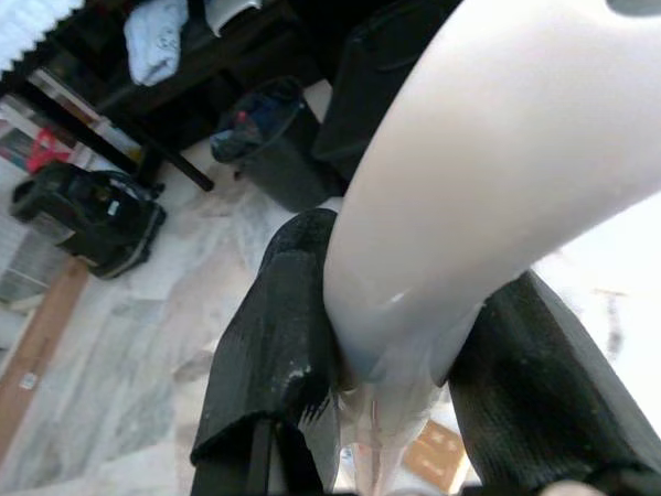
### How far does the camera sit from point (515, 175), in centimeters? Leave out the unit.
6.8

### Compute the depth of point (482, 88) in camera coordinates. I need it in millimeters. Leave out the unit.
67

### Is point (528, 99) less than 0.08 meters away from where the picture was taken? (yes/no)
Yes

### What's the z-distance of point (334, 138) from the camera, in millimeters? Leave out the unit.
926

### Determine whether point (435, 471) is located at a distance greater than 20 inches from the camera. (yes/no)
Yes

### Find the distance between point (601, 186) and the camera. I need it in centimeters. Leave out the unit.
6.3

